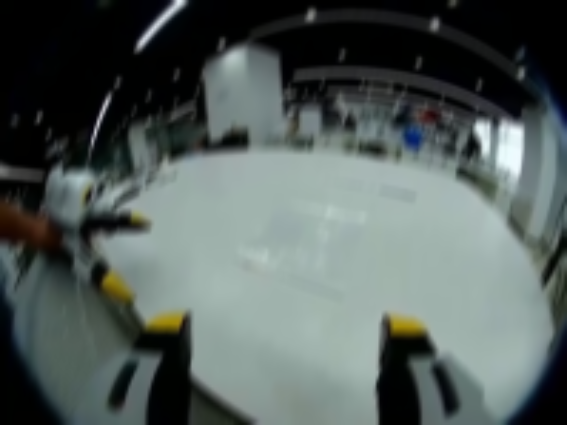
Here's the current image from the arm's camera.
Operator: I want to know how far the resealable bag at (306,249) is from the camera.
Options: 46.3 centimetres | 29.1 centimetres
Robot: 29.1 centimetres
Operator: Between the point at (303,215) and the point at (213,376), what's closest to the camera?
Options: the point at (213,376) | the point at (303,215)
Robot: the point at (213,376)
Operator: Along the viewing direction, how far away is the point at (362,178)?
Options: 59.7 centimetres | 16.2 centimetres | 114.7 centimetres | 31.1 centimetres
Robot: 59.7 centimetres
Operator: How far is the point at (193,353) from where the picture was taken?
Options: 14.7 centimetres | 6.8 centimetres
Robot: 14.7 centimetres
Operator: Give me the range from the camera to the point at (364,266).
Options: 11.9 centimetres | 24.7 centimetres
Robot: 24.7 centimetres
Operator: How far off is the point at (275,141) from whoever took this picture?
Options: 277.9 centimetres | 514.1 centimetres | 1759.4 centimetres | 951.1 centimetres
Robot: 277.9 centimetres
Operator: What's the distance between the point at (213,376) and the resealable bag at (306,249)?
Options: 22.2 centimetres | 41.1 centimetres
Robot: 22.2 centimetres
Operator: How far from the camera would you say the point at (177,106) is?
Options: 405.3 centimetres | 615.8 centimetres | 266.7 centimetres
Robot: 405.3 centimetres
